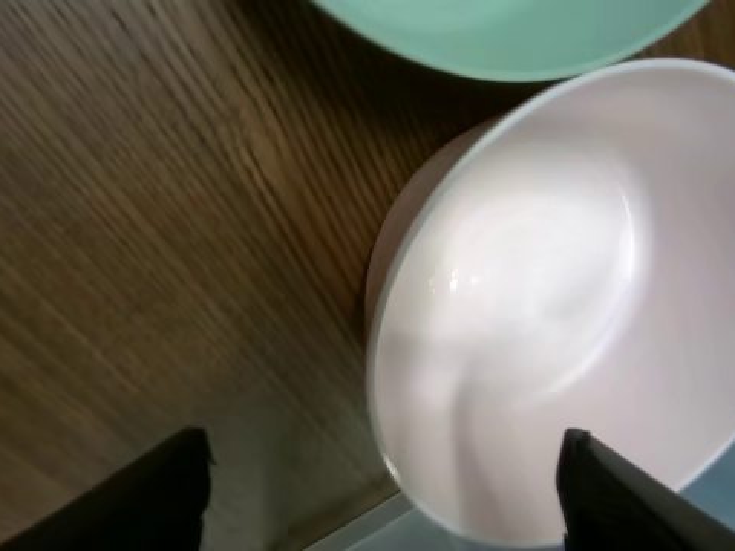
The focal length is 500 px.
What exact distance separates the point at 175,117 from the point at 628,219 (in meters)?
0.14

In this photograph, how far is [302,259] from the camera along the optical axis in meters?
0.14

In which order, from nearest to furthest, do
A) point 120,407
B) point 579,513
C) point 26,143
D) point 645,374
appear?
point 579,513
point 26,143
point 120,407
point 645,374

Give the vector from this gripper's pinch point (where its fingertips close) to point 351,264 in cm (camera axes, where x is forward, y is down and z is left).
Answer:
(4.5, -3.7, 0.7)

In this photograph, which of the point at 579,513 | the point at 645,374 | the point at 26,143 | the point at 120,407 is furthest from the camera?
the point at 645,374

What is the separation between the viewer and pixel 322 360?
14.7cm

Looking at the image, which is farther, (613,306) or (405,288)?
(613,306)

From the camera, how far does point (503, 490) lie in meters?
0.14

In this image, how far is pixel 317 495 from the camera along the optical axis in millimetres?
163

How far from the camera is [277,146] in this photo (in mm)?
125

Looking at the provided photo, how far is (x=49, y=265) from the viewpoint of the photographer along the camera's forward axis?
121 millimetres

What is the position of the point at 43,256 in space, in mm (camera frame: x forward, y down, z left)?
(120, -5, 76)

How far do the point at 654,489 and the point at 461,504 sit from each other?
64 millimetres

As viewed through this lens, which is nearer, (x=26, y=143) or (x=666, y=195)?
(x=26, y=143)

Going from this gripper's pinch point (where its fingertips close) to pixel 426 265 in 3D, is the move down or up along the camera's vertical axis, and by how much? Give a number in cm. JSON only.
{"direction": "up", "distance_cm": 3.7}

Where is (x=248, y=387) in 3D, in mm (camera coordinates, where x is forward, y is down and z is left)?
(144, 32, 34)

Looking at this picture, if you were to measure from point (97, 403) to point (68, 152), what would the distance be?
2.57 inches

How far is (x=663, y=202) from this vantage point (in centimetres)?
14.5

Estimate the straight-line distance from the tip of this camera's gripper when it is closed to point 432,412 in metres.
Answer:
0.06

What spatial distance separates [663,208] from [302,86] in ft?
0.37

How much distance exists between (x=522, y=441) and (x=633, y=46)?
11.7 cm

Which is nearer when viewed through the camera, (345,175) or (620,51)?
(620,51)

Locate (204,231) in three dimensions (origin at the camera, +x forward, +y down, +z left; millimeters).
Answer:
(127, -11, 41)

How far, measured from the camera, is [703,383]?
145 millimetres

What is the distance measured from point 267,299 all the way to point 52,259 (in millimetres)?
51

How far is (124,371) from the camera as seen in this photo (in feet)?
0.44

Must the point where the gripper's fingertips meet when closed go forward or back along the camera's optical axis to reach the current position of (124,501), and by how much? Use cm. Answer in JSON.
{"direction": "back", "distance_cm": 2.7}
